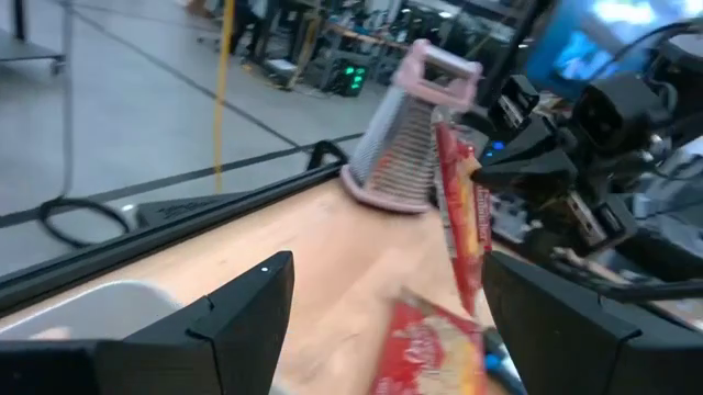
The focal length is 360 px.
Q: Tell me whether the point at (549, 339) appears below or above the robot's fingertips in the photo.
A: Below.
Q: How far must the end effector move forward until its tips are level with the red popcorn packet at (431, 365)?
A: Approximately 15.6 cm.
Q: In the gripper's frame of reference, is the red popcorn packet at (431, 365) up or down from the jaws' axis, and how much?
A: Down by 19.6 cm.
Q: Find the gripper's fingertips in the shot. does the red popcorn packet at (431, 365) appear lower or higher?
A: Lower.
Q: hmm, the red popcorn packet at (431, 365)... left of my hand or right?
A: Right.
